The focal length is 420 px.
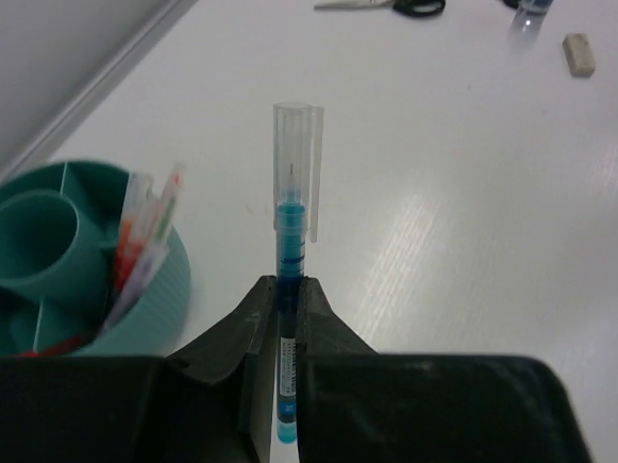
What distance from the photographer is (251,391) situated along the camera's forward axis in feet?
0.259

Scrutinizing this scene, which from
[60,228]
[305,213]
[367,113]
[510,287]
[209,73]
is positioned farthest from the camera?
[209,73]

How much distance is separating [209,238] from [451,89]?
0.978 ft

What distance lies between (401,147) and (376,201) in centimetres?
6.9

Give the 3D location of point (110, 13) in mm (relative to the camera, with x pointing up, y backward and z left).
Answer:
(268, -510, 245)

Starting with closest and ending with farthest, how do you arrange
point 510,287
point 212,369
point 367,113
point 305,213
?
point 212,369, point 305,213, point 510,287, point 367,113

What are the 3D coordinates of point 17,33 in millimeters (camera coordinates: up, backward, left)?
(204, -425, 300)

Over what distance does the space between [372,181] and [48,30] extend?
390 millimetres

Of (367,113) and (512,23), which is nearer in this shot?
(367,113)

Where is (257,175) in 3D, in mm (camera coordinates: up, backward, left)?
(54, -403, 50)

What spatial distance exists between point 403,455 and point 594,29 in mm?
608

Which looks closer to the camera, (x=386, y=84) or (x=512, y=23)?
(x=386, y=84)

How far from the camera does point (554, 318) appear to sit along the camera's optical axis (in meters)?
0.332

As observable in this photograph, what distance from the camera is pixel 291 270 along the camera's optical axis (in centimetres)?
14.5

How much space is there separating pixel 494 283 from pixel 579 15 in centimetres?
36.9

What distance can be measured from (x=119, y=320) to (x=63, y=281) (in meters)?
0.040

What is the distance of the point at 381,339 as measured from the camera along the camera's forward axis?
0.329 metres

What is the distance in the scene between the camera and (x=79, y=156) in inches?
16.55

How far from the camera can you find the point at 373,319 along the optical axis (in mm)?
336

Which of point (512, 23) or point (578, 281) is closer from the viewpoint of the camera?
point (578, 281)

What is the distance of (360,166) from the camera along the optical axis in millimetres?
405

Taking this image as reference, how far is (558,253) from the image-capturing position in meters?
0.358

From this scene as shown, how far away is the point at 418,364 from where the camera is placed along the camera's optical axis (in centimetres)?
3.4
